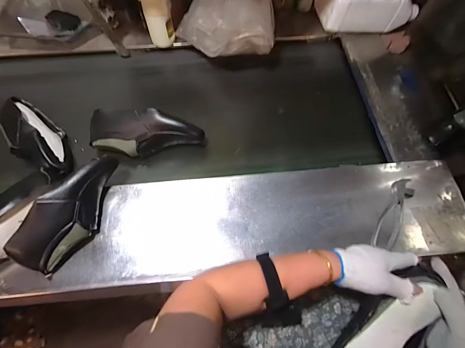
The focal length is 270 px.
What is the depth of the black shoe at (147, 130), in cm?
68.3
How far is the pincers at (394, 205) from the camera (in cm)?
62.7
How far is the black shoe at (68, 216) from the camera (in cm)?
55.9
